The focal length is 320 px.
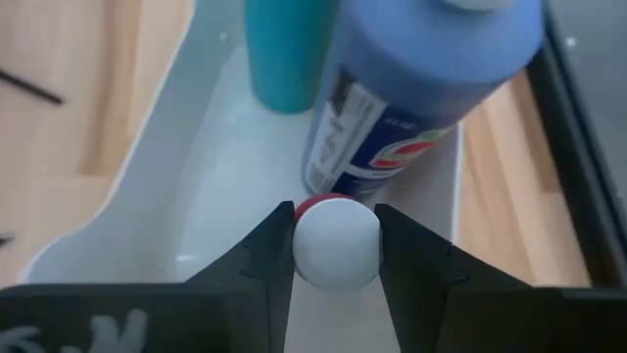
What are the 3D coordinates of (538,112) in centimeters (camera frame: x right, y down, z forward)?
(17.4, -5.0, 24.0)

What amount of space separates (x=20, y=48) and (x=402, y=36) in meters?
0.254

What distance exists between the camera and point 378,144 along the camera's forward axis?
0.328 ft

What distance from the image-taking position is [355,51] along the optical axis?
0.077 metres

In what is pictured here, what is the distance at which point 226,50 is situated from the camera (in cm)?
21.6

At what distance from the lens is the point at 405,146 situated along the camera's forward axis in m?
0.101

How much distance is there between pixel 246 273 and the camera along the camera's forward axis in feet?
0.197

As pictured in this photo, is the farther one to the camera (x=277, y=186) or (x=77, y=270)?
(x=277, y=186)

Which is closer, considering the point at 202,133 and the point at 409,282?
the point at 409,282

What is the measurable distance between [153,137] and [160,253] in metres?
0.068

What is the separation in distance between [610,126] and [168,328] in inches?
12.11

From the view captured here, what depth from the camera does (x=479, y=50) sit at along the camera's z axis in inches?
2.78

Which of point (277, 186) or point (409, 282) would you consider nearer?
point (409, 282)

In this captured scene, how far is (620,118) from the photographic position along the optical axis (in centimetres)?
23.5

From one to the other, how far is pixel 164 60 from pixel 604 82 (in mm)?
327

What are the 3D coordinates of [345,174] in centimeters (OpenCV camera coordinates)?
(1.4, -0.2, 12.9)

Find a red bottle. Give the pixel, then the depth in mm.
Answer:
(335,243), 88 mm

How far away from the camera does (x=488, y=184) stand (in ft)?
0.711
